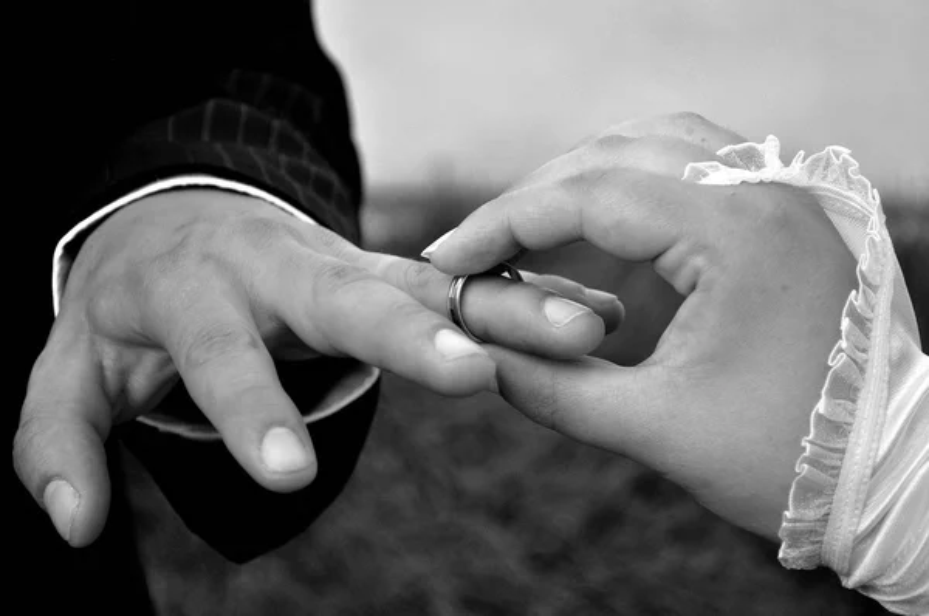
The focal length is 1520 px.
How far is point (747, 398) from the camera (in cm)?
40.5
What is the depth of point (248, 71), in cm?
53.8
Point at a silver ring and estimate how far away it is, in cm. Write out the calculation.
Pixel: (460, 290)
Opposite edges: (449, 318), (508, 263)
Span in the image = √((508 - 449)² + (318 - 263)²) = 81 px
Physical span ≈ 2.3 cm
Depth = focal length · physical span / span in the image = 1520 · 2.3 / 81 = 43.2 cm
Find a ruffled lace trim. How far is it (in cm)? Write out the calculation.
Pixel: (855, 325)
Opposite edges: (802, 152), (821, 561)
Span in the image = √((821 - 802)² + (561 - 152)²) = 409 px
Physical span ≈ 11.3 cm
Depth = focal length · physical span / span in the image = 1520 · 11.3 / 409 = 42.0 cm
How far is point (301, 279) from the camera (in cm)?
41.4
